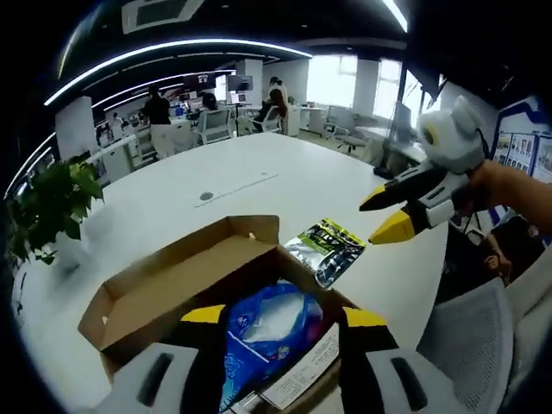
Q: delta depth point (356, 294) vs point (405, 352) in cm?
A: 22.5
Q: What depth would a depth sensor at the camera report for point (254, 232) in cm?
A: 28.6
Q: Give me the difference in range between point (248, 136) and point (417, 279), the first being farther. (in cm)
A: 73.0
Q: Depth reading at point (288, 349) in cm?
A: 16.5
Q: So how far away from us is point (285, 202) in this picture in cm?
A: 47.1
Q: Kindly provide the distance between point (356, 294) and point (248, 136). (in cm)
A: 105.9
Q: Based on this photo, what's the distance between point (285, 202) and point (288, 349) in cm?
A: 36.3
